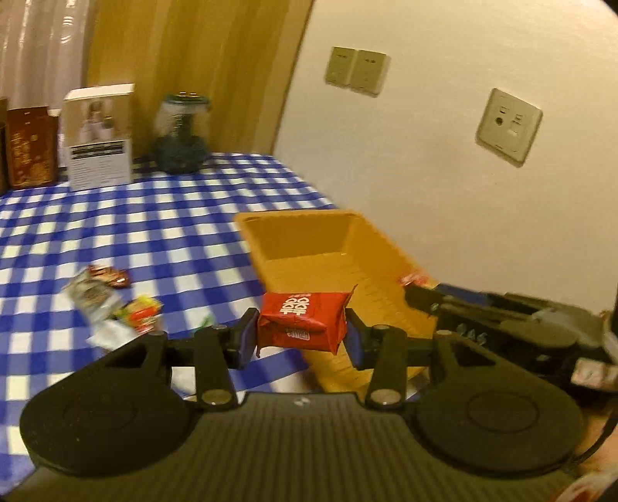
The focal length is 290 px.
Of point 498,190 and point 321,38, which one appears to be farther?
point 321,38

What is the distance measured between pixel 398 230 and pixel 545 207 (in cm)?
26.6

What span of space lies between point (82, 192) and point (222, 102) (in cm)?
39.0

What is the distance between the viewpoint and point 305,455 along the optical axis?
0.142 feet

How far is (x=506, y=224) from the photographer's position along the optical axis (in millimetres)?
332

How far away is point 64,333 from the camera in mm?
216

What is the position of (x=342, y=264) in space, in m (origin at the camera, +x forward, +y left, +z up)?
(0.443, -0.063, -0.031)

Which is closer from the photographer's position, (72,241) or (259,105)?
(72,241)

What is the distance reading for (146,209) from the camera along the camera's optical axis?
1.428 feet

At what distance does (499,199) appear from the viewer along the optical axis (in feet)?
1.103

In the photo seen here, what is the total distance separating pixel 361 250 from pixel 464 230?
167 mm

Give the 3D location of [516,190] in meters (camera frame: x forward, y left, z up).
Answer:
(0.311, -0.298, 0.074)

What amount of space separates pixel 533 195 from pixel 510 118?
11.0 centimetres

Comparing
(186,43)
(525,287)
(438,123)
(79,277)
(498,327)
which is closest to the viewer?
(498,327)

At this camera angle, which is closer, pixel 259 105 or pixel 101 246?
pixel 101 246

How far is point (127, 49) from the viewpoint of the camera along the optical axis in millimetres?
421

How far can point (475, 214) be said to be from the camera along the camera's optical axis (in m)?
0.372

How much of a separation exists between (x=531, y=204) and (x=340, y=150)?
1.302 ft

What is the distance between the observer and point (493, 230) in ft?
1.146

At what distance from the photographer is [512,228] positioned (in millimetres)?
325

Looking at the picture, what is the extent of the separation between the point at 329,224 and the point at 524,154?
312 mm

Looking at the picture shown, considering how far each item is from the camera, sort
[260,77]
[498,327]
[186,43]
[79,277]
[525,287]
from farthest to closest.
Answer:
1. [260,77]
2. [186,43]
3. [525,287]
4. [79,277]
5. [498,327]

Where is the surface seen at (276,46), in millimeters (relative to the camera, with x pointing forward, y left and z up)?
(605, 61, 498)
